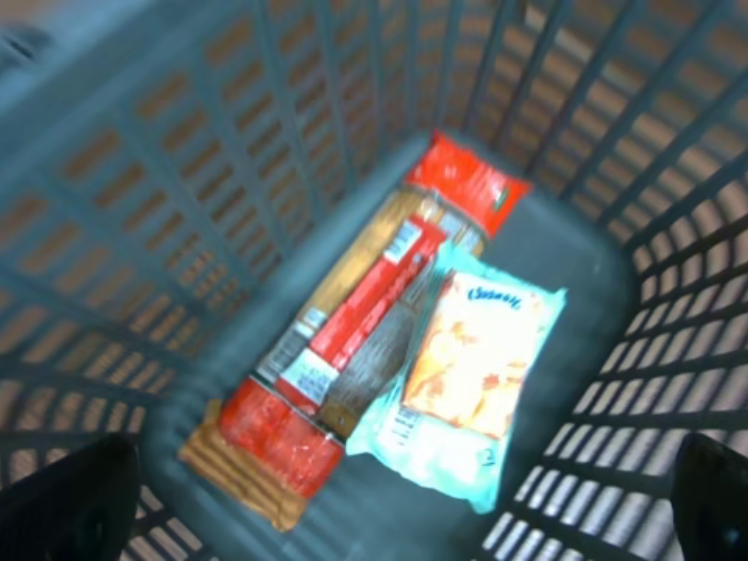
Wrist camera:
> Suppose a half-photo thumbnail must include the part of the grey plastic basket located at (x=158, y=147). Which half, left or right, should it show?
left
> Moving the grey plastic basket located at (x=158, y=147) which way, right or left, would make it more off-centre in the picture?
left
